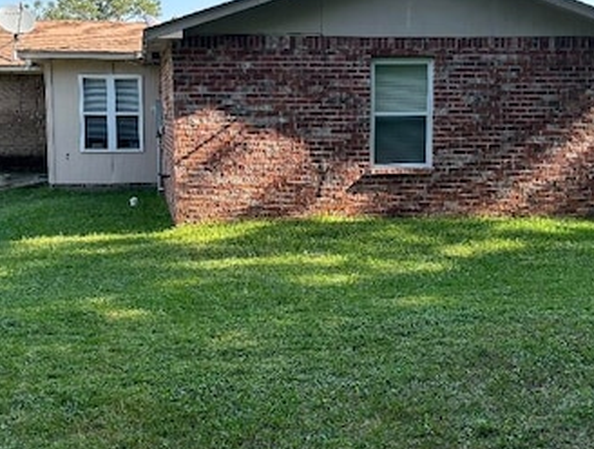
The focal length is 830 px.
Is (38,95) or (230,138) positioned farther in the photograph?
(38,95)

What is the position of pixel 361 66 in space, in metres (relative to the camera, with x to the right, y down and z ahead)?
(0.81, -2.01, 10.55)

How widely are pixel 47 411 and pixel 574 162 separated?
8614 mm

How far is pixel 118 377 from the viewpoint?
4865mm

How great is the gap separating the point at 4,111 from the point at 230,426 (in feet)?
53.2

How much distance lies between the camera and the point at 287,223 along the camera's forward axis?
10.5 m

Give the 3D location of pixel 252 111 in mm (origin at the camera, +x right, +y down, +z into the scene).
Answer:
(-562, -1425, 10454)

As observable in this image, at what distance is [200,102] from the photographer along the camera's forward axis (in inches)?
407

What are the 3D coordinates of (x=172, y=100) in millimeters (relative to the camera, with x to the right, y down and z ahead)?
(-1570, -1569, 10468)

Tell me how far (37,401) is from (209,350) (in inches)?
50.2

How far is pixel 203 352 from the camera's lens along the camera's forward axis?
17.7ft

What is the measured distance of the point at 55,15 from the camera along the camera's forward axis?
235 feet

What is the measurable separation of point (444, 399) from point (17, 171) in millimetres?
16050

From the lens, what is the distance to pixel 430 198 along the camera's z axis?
1098 centimetres

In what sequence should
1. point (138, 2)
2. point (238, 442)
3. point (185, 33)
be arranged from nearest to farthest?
1. point (238, 442)
2. point (185, 33)
3. point (138, 2)

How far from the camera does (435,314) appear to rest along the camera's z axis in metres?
6.29

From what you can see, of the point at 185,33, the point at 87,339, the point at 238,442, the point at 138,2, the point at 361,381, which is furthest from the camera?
the point at 138,2

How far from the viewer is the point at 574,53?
10869 mm

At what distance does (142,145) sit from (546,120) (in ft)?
25.3

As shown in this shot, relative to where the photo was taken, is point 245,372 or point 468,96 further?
point 468,96

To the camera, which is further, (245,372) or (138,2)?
(138,2)

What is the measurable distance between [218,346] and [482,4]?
6869 mm

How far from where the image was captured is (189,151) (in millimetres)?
10452
